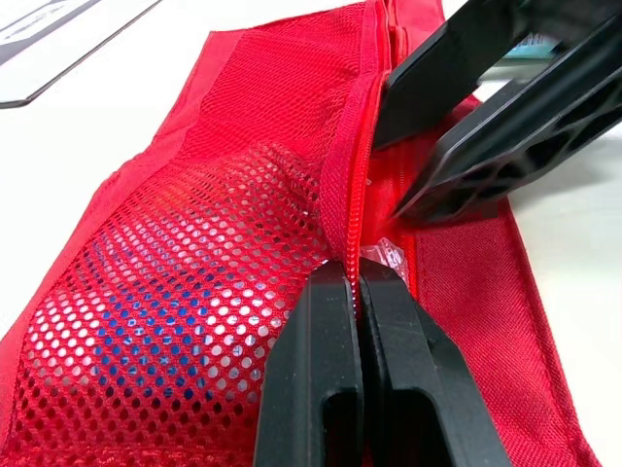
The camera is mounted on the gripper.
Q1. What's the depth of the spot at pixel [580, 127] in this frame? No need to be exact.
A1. 102mm

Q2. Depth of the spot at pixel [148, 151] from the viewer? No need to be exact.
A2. 193mm

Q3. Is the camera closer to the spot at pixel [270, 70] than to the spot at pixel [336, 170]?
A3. no

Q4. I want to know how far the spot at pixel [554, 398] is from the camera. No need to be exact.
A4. 90mm

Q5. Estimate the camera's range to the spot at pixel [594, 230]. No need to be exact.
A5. 117mm

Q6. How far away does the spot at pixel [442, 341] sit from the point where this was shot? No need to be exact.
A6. 64mm

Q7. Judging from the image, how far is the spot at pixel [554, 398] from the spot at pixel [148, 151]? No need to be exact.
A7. 194mm

